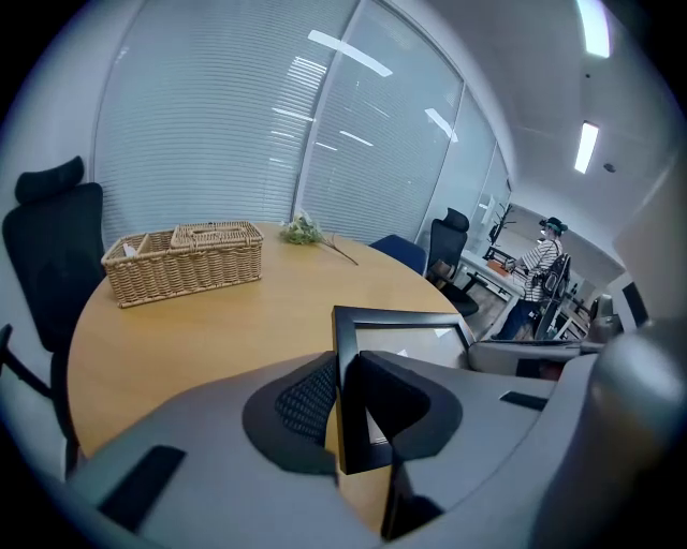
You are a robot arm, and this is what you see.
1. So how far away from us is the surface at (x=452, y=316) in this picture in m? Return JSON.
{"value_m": 0.147}
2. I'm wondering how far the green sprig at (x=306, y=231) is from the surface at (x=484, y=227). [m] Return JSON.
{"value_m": 3.072}
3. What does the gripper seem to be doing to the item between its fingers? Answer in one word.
Grasping
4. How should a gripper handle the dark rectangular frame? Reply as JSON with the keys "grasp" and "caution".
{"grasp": "pinch one edge of the border", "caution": "avoid squeezing hard or pressing on the flat middle panel"}
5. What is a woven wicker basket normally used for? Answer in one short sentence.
It is used for storing or carrying small items.
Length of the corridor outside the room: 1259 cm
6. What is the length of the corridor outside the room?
1259 cm
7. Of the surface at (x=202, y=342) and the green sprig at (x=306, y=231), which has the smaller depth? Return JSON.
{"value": "surface at (x=202, y=342)"}
